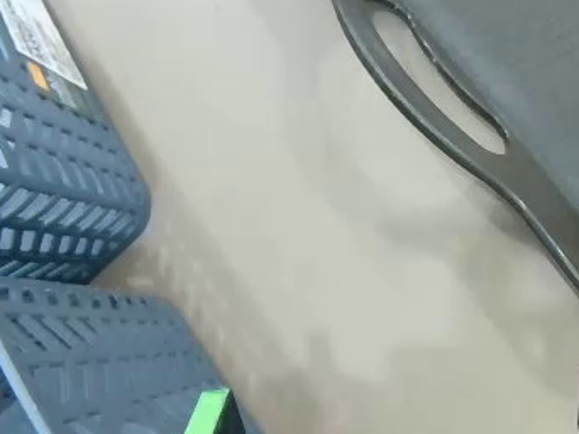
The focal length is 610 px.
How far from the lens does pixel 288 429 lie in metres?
0.255

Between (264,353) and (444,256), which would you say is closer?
(444,256)

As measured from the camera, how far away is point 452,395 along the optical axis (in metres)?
0.234

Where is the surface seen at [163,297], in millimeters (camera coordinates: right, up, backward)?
(-58, -37, -277)

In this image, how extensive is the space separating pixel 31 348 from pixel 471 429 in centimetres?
16.8

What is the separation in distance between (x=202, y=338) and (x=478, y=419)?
0.409 feet

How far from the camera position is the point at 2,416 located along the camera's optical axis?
0.986 ft

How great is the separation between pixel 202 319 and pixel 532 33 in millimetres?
188

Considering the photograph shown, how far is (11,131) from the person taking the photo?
0.195 metres

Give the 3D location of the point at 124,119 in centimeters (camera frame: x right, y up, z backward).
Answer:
(-8.2, 4.8, -29.5)

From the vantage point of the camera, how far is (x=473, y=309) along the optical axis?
0.769ft

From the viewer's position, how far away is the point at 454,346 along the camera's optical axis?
0.236 m

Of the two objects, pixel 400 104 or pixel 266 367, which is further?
pixel 266 367

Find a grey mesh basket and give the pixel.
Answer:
[11,126]

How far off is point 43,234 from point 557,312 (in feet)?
0.652

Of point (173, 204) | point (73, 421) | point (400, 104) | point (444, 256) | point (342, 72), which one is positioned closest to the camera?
point (73, 421)

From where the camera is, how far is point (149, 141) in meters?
0.289

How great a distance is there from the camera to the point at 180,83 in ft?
0.941
